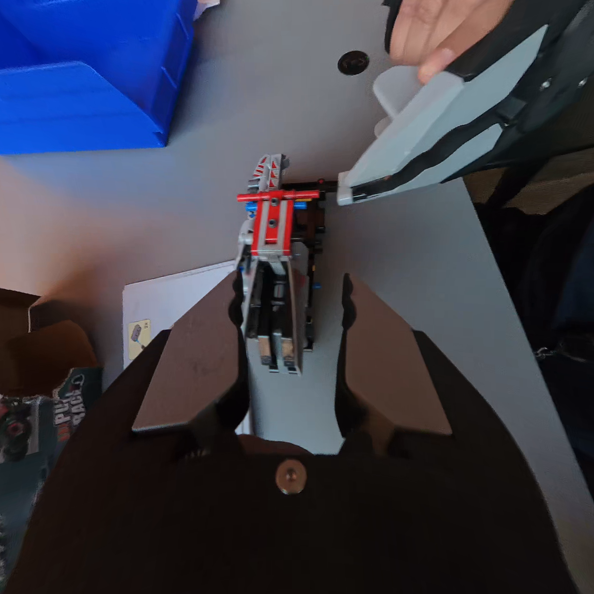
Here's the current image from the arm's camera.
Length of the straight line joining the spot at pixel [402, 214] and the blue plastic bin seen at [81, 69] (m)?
0.303

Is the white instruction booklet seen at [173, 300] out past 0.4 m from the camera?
nope

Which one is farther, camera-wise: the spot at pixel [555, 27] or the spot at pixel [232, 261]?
spot at pixel [232, 261]

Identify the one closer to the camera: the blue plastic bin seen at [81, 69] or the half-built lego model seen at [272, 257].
half-built lego model

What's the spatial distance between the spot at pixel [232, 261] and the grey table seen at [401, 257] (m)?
0.164

